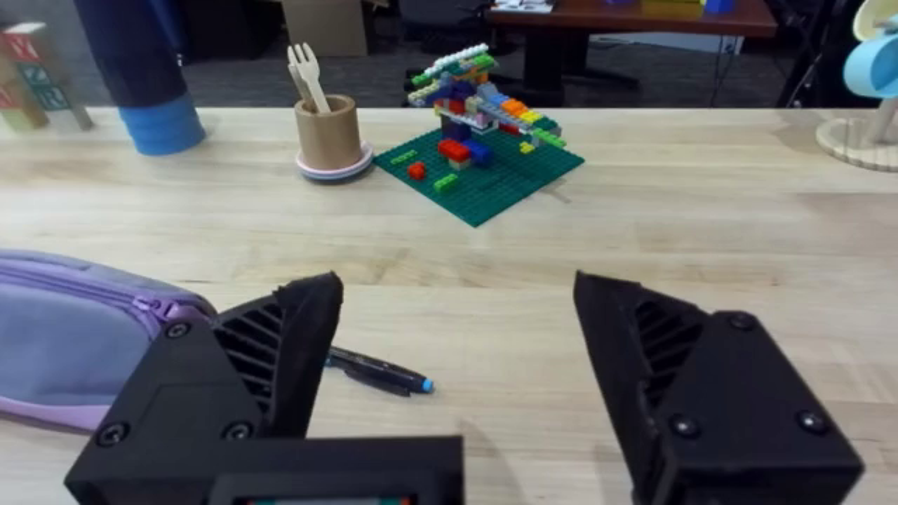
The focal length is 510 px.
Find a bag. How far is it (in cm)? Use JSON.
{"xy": [70, 337], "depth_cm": 28.5}
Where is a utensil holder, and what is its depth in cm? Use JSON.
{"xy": [327, 132], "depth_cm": 48.8}
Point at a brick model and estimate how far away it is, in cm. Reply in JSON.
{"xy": [477, 126], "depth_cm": 50.2}
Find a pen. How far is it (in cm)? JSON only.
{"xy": [375, 372], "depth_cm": 33.3}
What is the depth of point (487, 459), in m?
0.296
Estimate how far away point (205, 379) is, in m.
0.122
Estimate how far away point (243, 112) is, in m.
0.644
